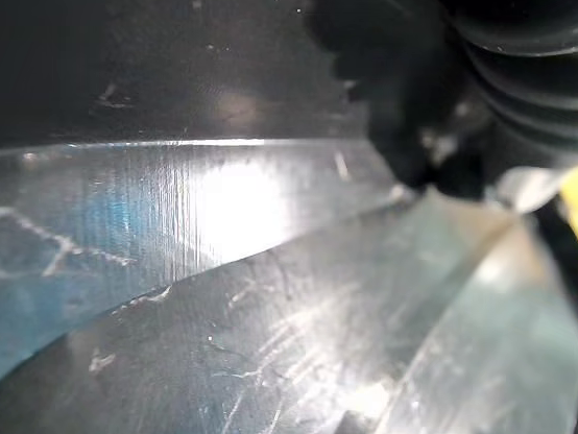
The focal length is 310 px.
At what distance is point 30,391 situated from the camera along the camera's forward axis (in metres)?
0.057

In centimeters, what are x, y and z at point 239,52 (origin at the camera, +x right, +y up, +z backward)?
(-1.0, 3.4, -6.6)

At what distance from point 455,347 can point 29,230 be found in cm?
14.9

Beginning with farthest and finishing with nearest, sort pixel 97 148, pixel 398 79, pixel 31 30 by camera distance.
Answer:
1. pixel 398 79
2. pixel 97 148
3. pixel 31 30

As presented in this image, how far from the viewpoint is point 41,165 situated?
0.339ft

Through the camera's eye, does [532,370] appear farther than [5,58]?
Yes

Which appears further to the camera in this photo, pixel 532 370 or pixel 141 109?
pixel 532 370

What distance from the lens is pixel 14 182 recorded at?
66mm

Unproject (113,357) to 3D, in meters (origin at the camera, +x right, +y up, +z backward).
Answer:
(-0.034, -0.027, -0.063)

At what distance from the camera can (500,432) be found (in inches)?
3.62

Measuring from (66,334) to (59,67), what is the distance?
4.7 cm

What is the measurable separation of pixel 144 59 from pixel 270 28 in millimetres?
24

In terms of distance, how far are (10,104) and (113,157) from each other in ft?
0.111

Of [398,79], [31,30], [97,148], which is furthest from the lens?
[398,79]

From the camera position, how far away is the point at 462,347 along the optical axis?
3.90 inches

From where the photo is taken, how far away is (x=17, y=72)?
0.180ft

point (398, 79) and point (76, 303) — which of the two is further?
point (398, 79)

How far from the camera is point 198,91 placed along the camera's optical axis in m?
0.072

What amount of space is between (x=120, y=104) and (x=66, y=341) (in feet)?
0.151

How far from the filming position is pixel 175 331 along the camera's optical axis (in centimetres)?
7.0

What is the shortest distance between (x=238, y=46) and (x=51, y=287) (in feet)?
0.195

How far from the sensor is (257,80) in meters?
0.075

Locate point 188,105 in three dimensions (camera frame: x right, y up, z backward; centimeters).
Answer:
(-2.3, 2.5, -7.4)
